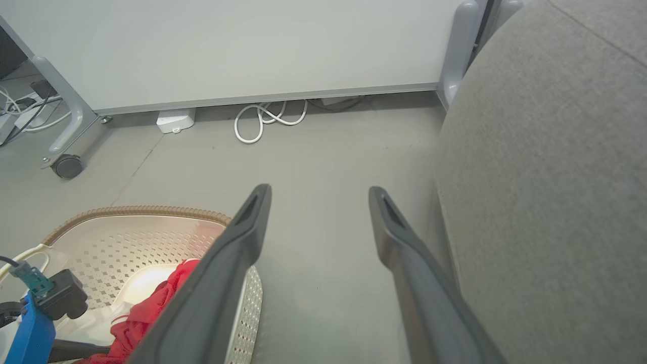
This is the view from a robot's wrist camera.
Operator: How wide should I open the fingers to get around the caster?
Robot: ~67mm.
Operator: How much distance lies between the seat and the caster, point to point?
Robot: ~911mm.
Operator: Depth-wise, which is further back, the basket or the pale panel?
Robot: The pale panel.
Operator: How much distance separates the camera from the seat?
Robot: ~141mm.
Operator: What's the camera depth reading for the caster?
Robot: ~600mm.
